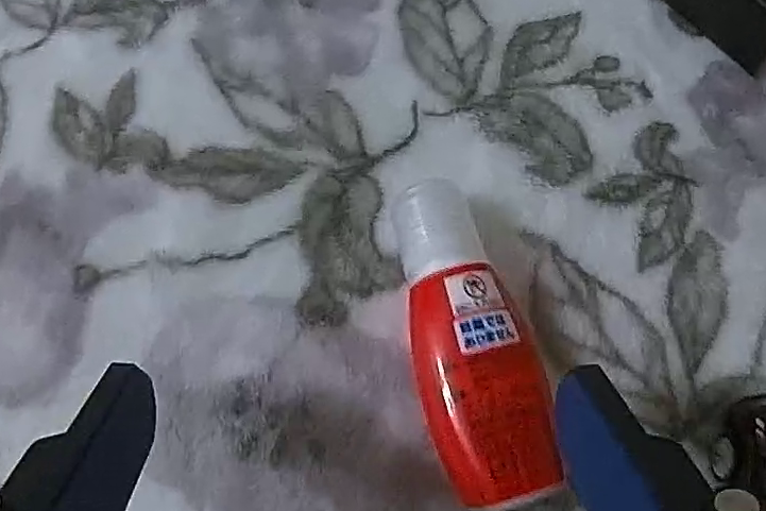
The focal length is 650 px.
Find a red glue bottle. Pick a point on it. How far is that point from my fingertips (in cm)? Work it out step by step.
Where the fingertips would meet: at (348, 373), depth ≈ 13.1 cm
Red glue bottle: at (486, 395), depth ≈ 12.6 cm
Forward = object depth - fingertip depth = 12.6 - 13.1 = -0.5 cm
Right of the fingertips ≈ 2.8 cm
Down from the fingertips ≈ 0.4 cm
Straight-line distance = √(forward² + right² + down²) = √((-0.5)² + 2.8² + 0.4²) = 2.9 cm
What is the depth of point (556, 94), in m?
0.175
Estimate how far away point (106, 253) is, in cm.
16.2
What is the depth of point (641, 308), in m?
0.150
